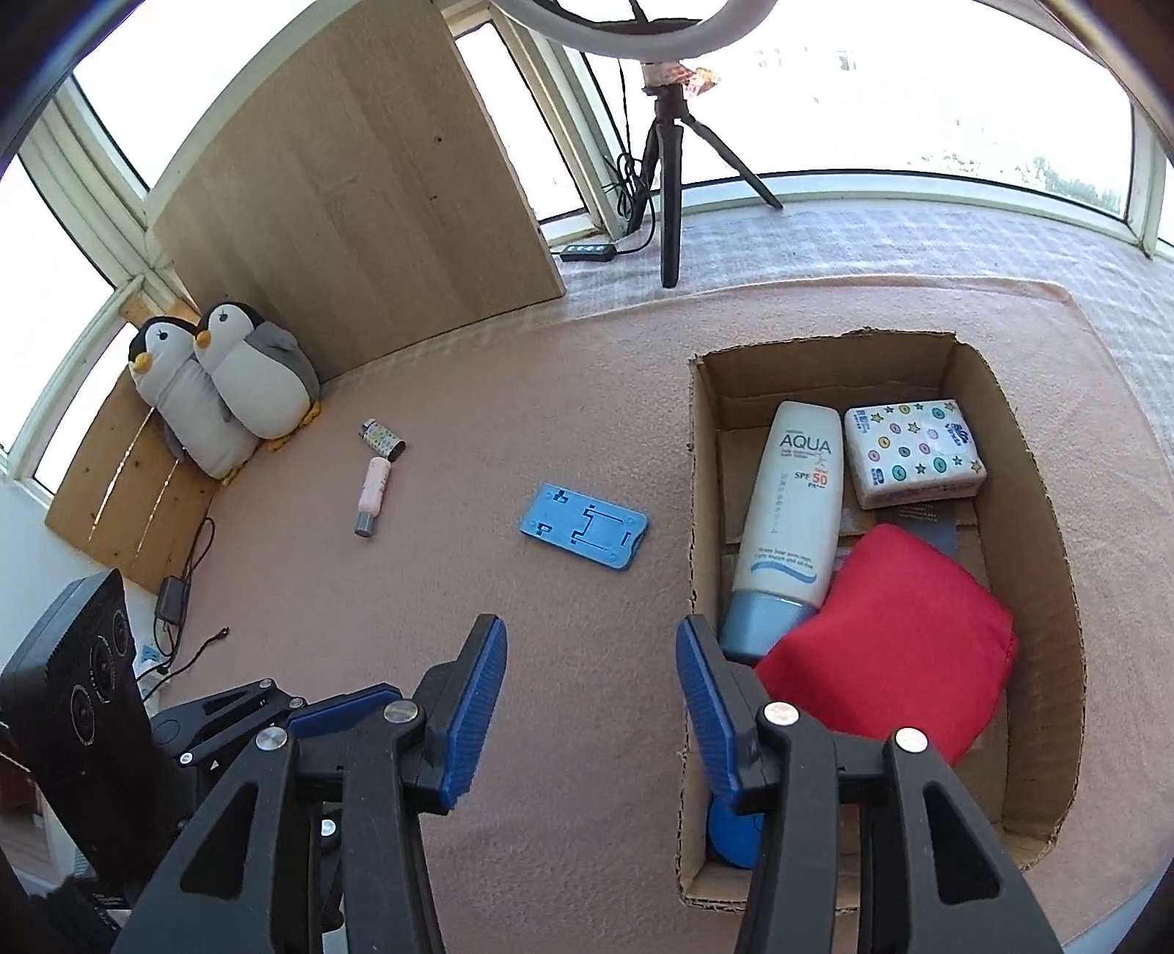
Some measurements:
(1) width check, the smooth blue plastic stand vs 6 cm: is it wider
A: Yes
B: No
Solution: B
(2) Can you tell how far the glossy plastic sunscreen tube is from the camera?
A: 19.7 cm
B: 10.0 cm
Solution: A
(3) Out of the soft red cloth pouch and the shiny wrapped tissue pack, which is closer in?
A: the shiny wrapped tissue pack
B: the soft red cloth pouch
Solution: B
